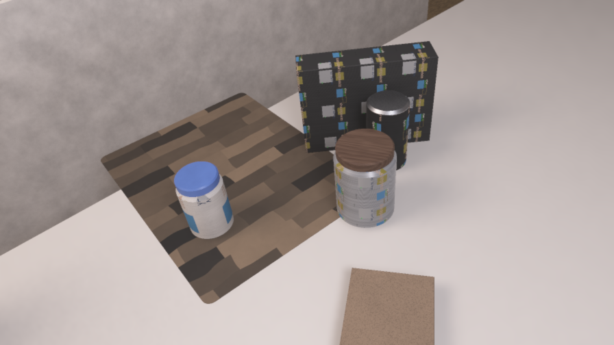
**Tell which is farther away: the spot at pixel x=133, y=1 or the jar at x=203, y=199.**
spot at pixel x=133, y=1

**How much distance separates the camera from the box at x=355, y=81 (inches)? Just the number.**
28.2

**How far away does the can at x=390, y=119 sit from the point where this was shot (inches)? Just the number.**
26.6

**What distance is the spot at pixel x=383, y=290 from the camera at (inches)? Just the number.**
21.8

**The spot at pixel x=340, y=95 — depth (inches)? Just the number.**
28.8

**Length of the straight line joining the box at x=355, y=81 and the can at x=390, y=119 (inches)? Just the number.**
3.6

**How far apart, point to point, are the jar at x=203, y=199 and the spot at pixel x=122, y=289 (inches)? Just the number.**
6.6

